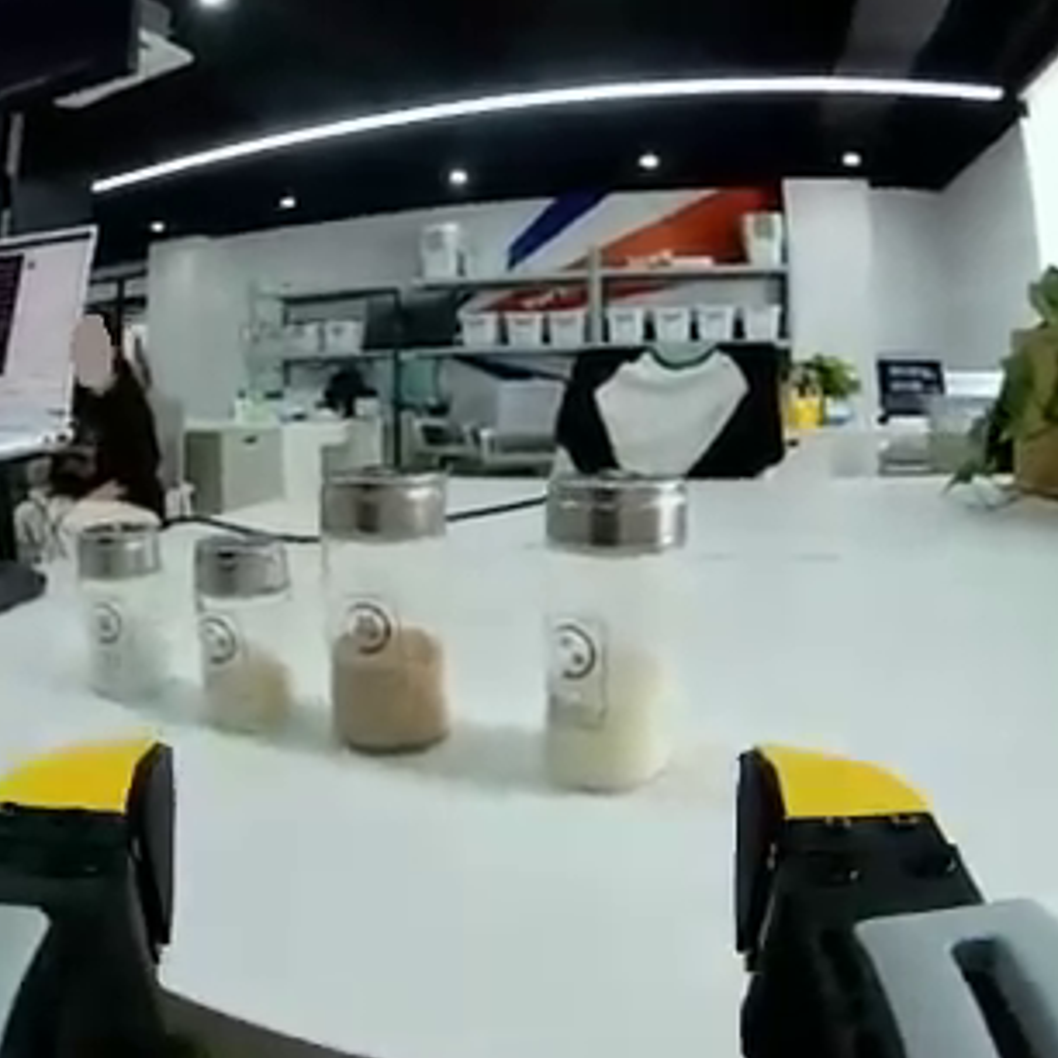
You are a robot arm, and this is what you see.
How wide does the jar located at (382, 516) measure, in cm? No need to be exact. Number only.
4

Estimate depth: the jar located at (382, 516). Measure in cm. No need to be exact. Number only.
29

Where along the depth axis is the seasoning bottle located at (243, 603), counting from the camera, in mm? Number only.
316

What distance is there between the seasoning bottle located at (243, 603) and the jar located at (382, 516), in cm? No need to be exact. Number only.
8

